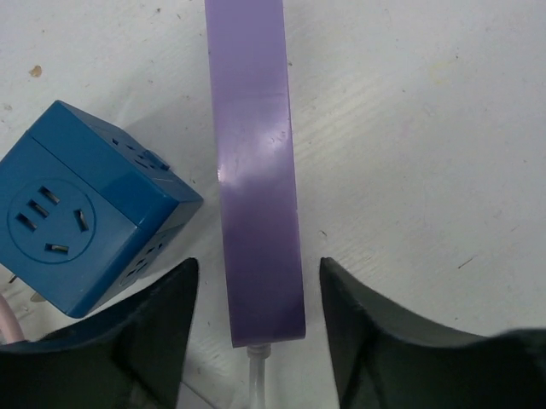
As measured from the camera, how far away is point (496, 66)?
0.594 feet

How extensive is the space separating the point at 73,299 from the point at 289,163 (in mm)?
94

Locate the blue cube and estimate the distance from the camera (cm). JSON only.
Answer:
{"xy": [77, 221], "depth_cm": 11.7}

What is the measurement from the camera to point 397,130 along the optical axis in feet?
0.591

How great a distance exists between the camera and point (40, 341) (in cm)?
6.8

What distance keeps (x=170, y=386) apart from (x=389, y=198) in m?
0.137

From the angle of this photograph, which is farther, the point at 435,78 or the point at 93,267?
the point at 435,78

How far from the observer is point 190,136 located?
0.176 m

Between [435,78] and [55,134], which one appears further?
[435,78]

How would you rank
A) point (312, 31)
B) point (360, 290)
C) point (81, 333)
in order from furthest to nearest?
point (312, 31)
point (360, 290)
point (81, 333)

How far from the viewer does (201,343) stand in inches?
7.08

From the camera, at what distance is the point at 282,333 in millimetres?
132

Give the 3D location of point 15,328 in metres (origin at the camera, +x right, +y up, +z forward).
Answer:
(-0.129, -0.060, 0.162)

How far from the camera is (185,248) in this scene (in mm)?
178

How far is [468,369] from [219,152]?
0.107 meters

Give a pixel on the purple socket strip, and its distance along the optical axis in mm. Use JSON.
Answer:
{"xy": [252, 170], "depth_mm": 129}

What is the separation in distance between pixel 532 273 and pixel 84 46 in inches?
10.80

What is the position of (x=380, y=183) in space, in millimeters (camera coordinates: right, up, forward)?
(55, 13, 181)

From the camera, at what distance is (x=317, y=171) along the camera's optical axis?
0.179 m
